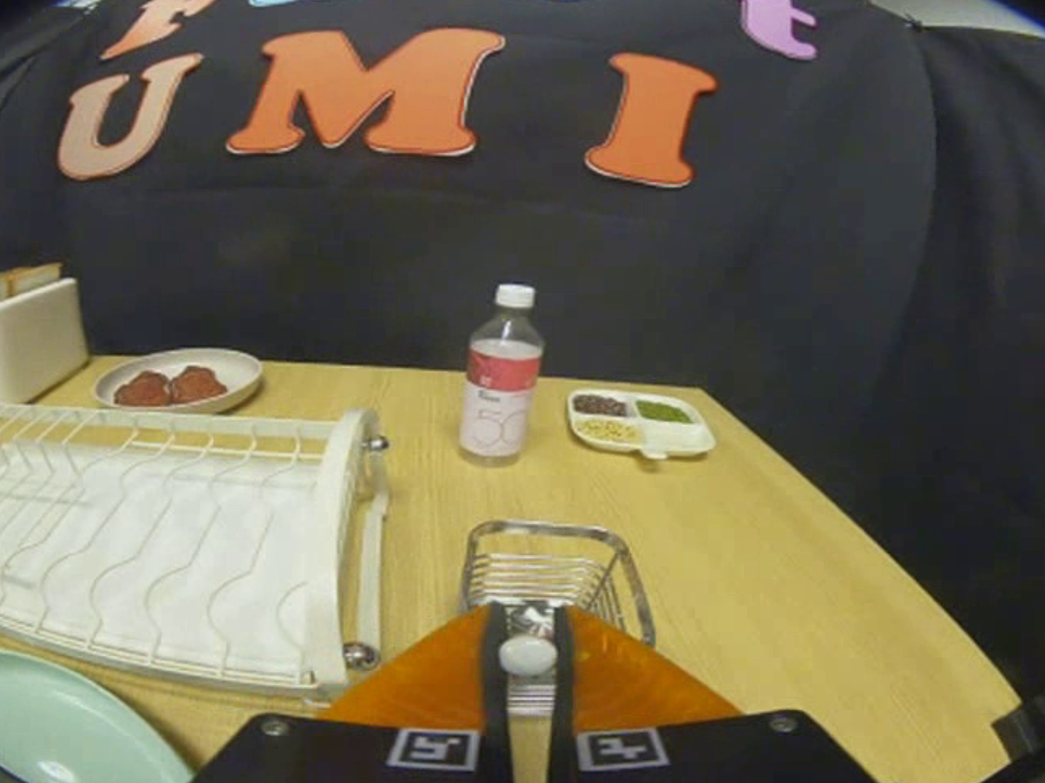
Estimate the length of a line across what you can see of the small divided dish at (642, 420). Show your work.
Actual size ≈ 16.0 cm
Edges: (566, 416), (712, 434)
Size in the image = √((712 - 566)² + (434 - 416)²) = 147 px
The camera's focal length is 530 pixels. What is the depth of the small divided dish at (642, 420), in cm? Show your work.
Distance = focal length · actual size / size in the image = 530 · 16.0 / 147 = 57.7 cm
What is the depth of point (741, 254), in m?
0.706
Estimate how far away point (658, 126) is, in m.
0.612
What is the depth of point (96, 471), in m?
0.365
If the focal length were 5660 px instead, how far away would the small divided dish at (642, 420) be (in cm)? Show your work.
Distance = focal length · actual size / size in the image = 5660 · 16.0 / 147 = 616.1 cm
